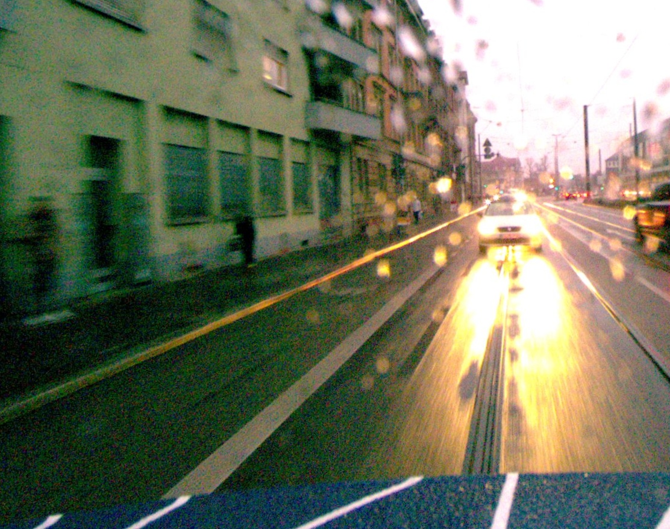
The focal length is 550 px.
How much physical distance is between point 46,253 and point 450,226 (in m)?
22.8

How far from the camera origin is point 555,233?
64.8 feet

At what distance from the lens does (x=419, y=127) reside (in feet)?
129

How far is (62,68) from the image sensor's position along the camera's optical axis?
10.1 meters

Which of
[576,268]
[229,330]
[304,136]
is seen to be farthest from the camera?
[304,136]

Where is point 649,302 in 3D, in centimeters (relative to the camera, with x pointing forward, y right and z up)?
(698, 440, -62)

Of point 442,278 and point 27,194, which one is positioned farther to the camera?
point 442,278

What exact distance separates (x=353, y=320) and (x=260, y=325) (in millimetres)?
1361

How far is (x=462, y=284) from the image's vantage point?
1031 centimetres

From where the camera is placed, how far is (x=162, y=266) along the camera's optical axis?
491 inches

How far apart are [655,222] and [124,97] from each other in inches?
447

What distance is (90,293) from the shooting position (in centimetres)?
1087

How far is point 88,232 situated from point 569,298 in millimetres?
7982

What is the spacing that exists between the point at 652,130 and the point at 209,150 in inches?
1713

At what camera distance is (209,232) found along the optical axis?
13905mm

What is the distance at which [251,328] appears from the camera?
8650 millimetres

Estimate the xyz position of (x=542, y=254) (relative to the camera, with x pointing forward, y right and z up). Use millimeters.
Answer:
(13749, 5444, 168)

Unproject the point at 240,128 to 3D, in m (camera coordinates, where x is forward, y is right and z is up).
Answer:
(15.23, -2.18, 3.51)

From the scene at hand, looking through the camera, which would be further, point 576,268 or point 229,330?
point 576,268

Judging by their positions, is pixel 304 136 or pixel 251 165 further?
pixel 304 136

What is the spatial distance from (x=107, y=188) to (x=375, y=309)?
568 centimetres

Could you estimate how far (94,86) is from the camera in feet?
35.0

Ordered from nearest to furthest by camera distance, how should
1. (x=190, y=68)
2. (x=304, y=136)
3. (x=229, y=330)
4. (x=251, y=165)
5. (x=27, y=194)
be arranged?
1. (x=229, y=330)
2. (x=27, y=194)
3. (x=190, y=68)
4. (x=251, y=165)
5. (x=304, y=136)
